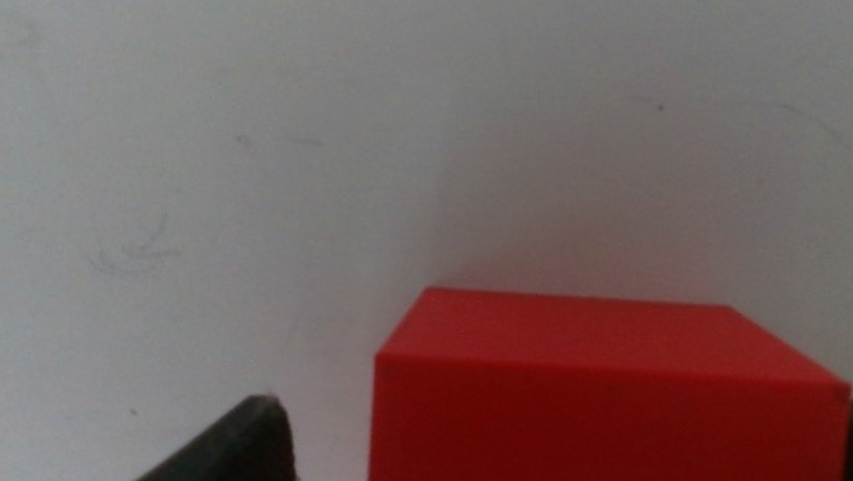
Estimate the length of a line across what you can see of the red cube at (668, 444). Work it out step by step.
Actual span ≈ 5.3 cm
Edge pixels: (374, 428), (842, 455)
Span in the image = √((842 - 374)² + (455 - 428)²) = 469 px
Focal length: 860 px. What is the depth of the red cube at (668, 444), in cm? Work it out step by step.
Depth = focal length · actual span / span in the image = 860 · 5.3 / 469 = 9.7 cm
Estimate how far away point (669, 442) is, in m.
0.095
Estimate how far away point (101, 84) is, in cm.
13.7
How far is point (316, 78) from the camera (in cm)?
13.6
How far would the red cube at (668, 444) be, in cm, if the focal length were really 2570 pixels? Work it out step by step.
Depth = focal length · actual span / span in the image = 2570 · 5.3 / 469 = 29.0 cm
